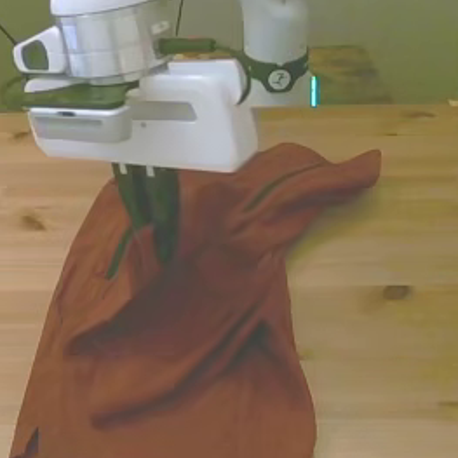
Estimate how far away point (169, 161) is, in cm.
51.5
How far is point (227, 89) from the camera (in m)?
0.472
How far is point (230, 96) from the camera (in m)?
0.474
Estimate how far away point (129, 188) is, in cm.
56.2
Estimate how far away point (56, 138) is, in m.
0.576
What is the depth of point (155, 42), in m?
0.487
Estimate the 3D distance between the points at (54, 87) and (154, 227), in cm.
13.8
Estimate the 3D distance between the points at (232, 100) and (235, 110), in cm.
0.8
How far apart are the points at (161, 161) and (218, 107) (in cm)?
7.4
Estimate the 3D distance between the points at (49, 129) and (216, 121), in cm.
16.7
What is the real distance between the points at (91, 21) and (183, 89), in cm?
7.8
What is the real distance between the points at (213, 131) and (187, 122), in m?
0.022
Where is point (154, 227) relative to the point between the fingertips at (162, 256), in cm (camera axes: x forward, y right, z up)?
-2.5, -0.7, 2.8
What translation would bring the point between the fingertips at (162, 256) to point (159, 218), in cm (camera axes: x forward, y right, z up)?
-3.2, -0.2, 3.5
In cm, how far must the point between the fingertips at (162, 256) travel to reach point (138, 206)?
5.5
